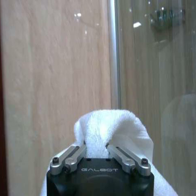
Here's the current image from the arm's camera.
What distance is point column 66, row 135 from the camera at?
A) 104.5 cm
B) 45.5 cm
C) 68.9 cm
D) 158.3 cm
B
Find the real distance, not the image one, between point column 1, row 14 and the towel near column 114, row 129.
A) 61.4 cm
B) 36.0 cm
B
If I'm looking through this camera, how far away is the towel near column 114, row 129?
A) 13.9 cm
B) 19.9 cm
B
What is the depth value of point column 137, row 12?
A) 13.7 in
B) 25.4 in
B
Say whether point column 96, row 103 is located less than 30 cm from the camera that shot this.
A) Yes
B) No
B
